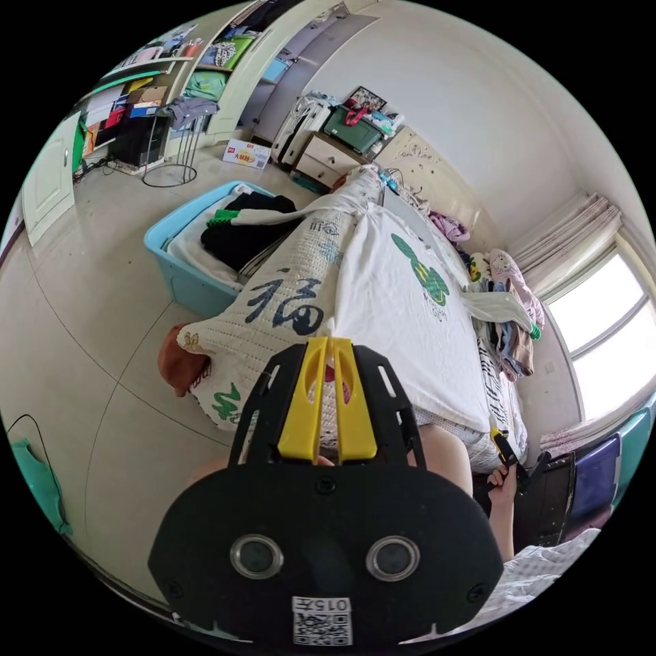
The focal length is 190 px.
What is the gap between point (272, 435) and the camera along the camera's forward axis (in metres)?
0.064

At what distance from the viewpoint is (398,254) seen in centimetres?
50.3

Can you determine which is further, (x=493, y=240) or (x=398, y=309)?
(x=493, y=240)

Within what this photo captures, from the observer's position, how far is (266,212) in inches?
20.32

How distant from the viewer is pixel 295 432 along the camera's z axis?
0.218 ft

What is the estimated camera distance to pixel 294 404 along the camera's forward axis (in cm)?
7.7

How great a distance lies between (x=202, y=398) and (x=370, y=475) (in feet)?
1.105

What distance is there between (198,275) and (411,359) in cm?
50.4

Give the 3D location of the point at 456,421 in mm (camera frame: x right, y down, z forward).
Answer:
(263, 182, 327)

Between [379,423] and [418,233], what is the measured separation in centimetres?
109.5

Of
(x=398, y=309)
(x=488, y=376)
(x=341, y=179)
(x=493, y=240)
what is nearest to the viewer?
(x=398, y=309)

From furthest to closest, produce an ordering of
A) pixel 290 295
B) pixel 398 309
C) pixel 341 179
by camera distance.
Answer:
pixel 341 179 → pixel 398 309 → pixel 290 295

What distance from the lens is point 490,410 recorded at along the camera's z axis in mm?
461

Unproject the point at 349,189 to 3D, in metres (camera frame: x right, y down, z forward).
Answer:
(0.082, -0.649, 0.714)

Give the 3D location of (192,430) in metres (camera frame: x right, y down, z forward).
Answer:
(-0.439, 0.303, 0.466)

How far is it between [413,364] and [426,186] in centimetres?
237.3

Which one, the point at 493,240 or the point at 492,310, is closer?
the point at 492,310

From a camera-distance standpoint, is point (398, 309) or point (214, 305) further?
point (214, 305)

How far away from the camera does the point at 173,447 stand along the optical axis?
410 millimetres

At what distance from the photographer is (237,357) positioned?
0.203m

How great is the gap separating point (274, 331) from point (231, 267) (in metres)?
0.430

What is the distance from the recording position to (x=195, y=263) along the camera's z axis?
418 mm

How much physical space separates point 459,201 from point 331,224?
239.7 centimetres
